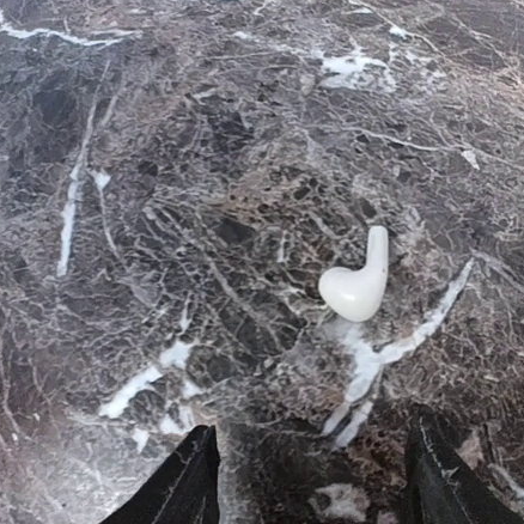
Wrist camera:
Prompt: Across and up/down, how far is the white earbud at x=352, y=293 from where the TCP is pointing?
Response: To face the white earbud at x=352, y=293 head-on, the hand should translate 0.4 inches right and 1.0 inches up.

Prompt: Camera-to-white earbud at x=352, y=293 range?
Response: The camera is separated from the white earbud at x=352, y=293 by 4.3 inches.

